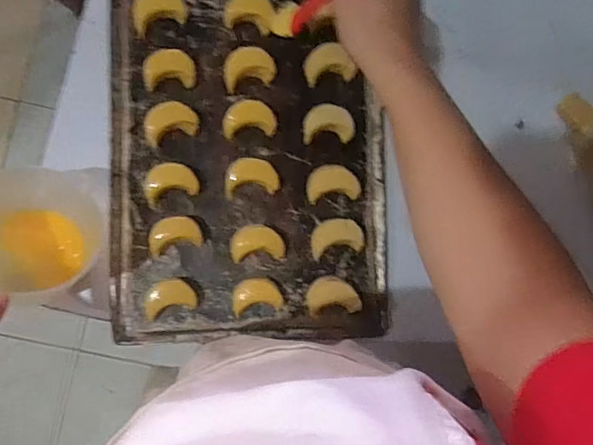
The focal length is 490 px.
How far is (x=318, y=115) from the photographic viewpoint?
1.986 ft

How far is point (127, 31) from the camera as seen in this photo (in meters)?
0.597

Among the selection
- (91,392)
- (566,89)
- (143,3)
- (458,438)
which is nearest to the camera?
(458,438)

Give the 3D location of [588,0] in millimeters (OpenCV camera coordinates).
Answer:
(399, -304, 670)

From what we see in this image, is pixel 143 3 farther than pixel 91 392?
No

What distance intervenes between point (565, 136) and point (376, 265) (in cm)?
29.8

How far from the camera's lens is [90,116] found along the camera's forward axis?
0.613m

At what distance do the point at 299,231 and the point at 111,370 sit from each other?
0.954 m

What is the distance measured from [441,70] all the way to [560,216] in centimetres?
25.0

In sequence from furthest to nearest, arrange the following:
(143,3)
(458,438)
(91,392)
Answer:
(91,392), (143,3), (458,438)

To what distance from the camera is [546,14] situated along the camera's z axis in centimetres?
65.3

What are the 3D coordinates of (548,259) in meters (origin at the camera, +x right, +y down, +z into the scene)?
(0.180, 0.027, 0.349)

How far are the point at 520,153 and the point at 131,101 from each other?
19.96 inches

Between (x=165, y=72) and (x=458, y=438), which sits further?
(x=165, y=72)

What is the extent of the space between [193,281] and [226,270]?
0.042 meters

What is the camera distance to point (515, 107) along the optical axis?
0.655 m

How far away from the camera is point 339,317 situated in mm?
611

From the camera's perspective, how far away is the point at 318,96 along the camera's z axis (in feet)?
2.051

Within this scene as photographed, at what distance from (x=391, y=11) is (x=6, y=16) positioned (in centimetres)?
130.9

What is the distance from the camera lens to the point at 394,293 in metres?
0.619

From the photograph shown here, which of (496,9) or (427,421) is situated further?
(496,9)

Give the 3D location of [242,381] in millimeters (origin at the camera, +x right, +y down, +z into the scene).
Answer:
(-39, 114, 351)

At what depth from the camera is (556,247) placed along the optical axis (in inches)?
14.08
